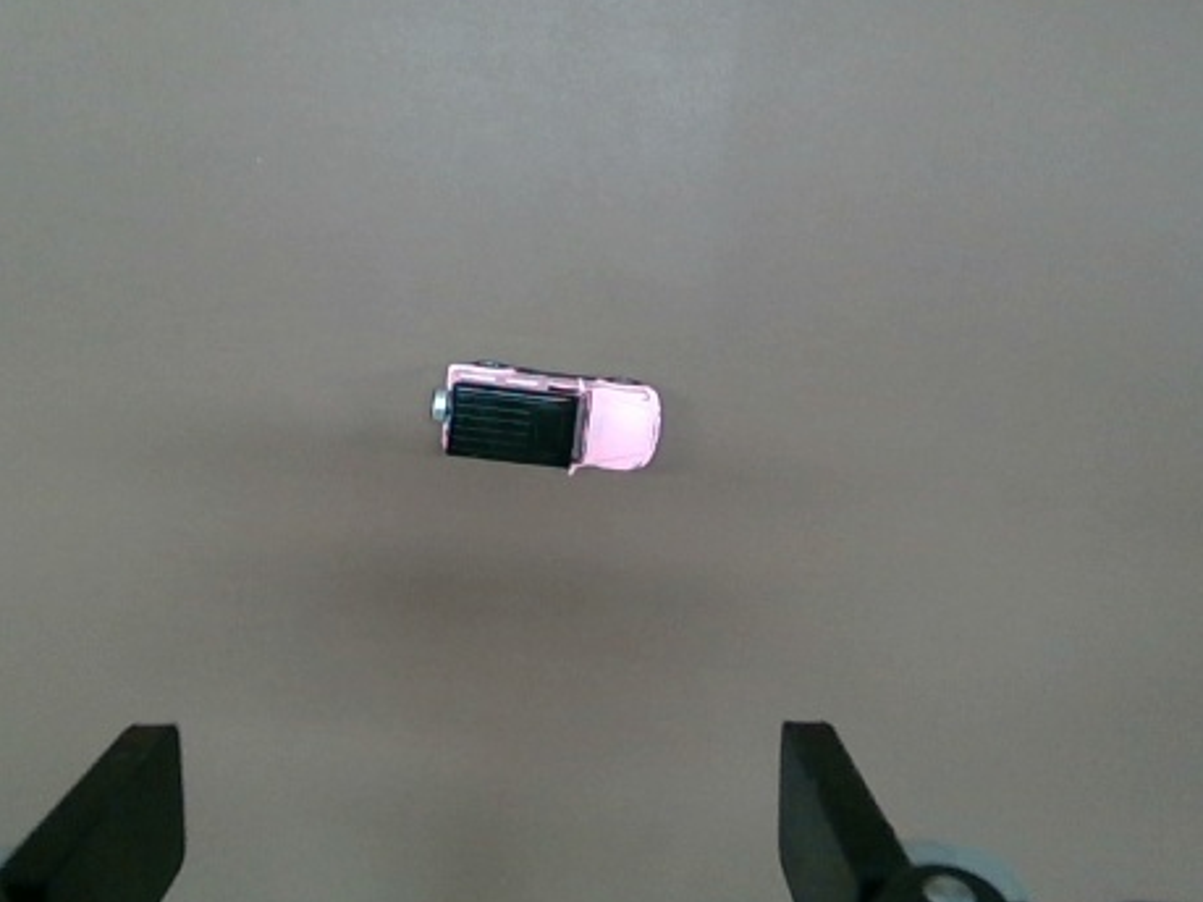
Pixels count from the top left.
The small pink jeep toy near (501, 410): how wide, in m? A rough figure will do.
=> 0.05 meters
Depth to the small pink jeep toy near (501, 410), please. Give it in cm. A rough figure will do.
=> 57 centimeters
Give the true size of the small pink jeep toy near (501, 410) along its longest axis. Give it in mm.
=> 131 millimeters
